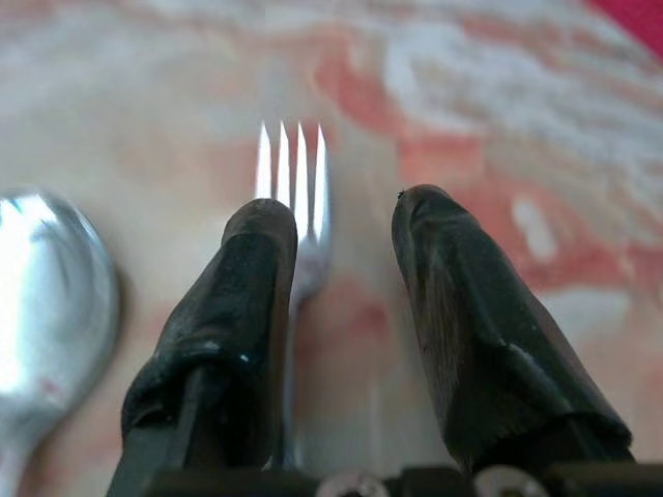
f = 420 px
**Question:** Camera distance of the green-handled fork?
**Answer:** Green-handled fork not found

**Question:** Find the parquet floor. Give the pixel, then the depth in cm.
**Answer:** Not in this picture

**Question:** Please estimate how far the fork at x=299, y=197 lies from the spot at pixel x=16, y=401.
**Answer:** About 9 centimetres

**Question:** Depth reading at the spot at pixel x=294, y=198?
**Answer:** About 15 centimetres

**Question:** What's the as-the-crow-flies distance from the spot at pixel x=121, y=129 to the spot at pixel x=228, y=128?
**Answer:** About 4 centimetres

